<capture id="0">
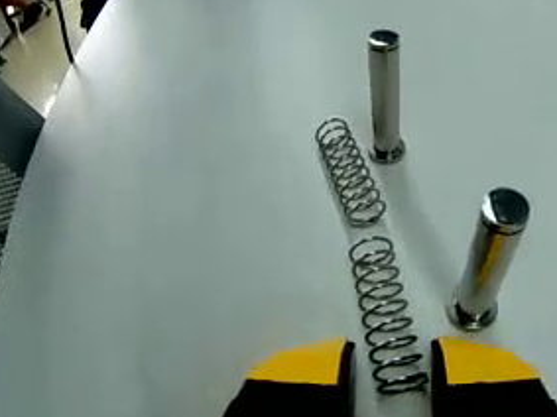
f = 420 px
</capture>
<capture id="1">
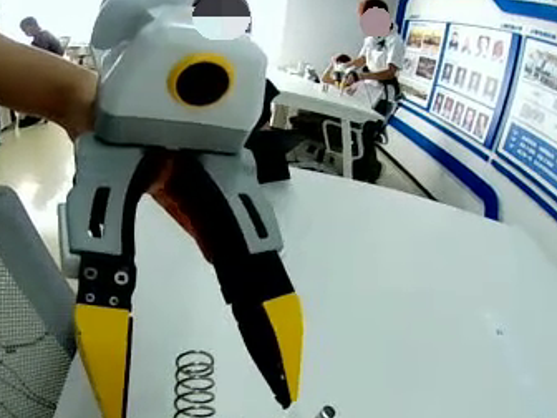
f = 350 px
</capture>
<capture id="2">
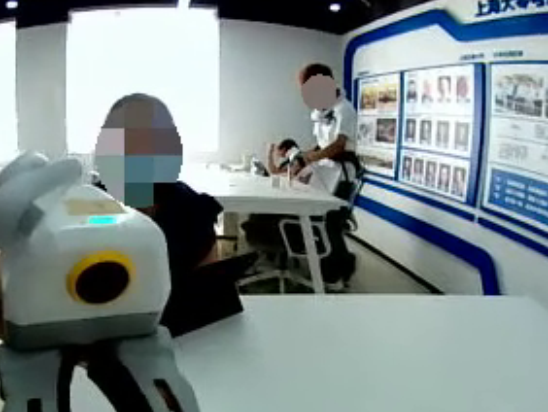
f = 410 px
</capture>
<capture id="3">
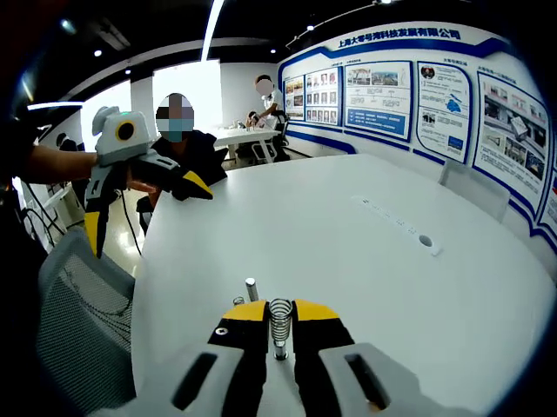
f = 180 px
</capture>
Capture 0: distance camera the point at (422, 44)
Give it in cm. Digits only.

23.0

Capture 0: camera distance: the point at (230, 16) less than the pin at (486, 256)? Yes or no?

no

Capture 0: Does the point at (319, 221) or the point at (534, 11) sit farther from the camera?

point at (534, 11)

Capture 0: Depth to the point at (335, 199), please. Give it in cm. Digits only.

16.8

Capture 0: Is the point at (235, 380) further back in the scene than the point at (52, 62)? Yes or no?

no

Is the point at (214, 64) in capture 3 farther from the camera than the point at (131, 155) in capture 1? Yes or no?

yes

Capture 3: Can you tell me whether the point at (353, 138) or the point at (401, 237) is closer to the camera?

point at (401, 237)

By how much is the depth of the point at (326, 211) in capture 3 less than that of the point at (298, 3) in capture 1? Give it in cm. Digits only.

354.6

